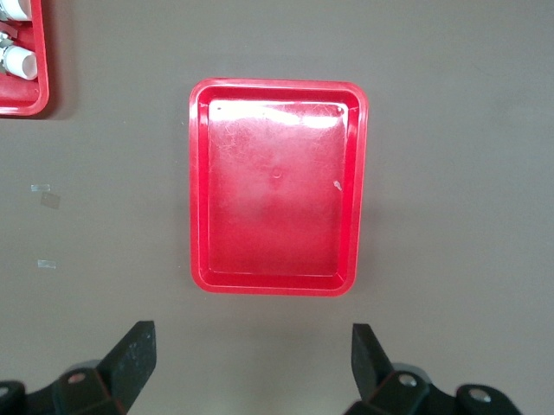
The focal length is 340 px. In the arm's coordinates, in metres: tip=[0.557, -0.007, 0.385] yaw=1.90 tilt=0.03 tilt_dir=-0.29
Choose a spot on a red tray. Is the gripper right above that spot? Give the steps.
Red tray: pixel (277, 199)
Spot straight below the gripper: (275, 211)
Gap right in the picture ≈ 0.004 m
Gap up in the picture ≈ 0.020 m
Picture right, in the arm's axes = (cos(yaw), sin(yaw)) = (cos(1.90), sin(1.90)) = (-0.323, 0.946)
Picture up, in the arm's axes = (-sin(yaw), cos(yaw)) = (-0.946, -0.323)
Move = gap right × picture right + gap up × picture up = 0.004 × (-0.323, 0.946) + 0.020 × (-0.946, -0.323) = (-0.020, -0.003) m
Target = tip + move = (0.557, -0.007) + (-0.020, -0.003) = (0.537, -0.010) m
Distance to move = √((-0.020)² + (-0.003)²) = 0.02022 m
Lined up (within 0.02 m)? 0.02022 ≥ 0.02, so no
